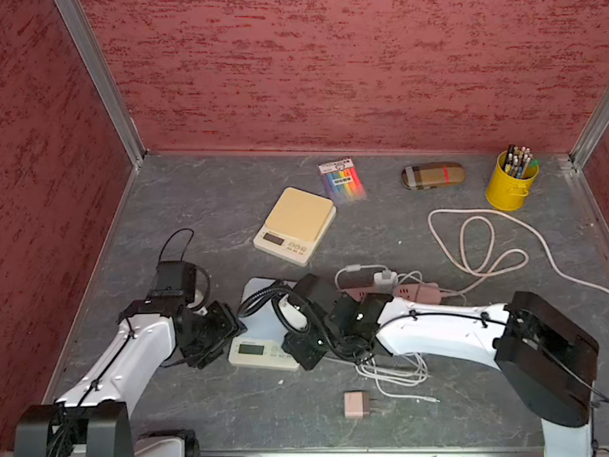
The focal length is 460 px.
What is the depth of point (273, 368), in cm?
87.6
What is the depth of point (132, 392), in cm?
49.4
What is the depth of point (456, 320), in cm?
54.8
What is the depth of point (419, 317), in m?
0.586
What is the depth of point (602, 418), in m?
0.825
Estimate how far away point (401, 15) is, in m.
0.954
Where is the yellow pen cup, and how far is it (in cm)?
(513, 173), 102.3 cm
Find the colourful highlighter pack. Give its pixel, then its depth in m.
(342, 183), 1.156 m
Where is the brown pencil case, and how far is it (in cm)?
(425, 175), 116.1 cm
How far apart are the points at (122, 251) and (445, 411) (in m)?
0.760
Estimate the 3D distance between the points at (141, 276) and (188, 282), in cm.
31.9
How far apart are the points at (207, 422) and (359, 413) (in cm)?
27.1
